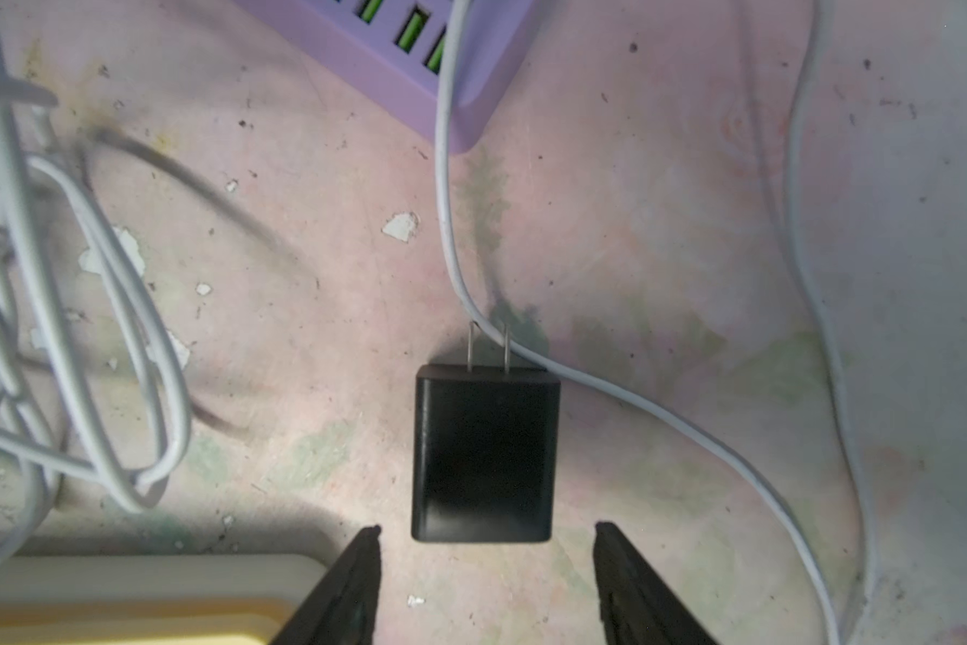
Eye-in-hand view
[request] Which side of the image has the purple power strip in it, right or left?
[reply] left
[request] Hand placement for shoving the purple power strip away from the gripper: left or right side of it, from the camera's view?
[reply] right
